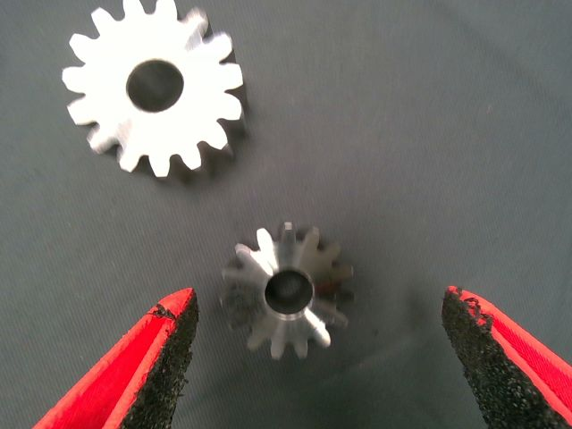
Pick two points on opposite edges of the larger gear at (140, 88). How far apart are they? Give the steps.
Physical span ≈ 4.5 cm
Edge pixels: (68, 88), (234, 88)
Apparent span = 234 − 68 = 166 px
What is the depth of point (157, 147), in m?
0.094
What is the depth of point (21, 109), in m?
0.120
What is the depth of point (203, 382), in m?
0.126
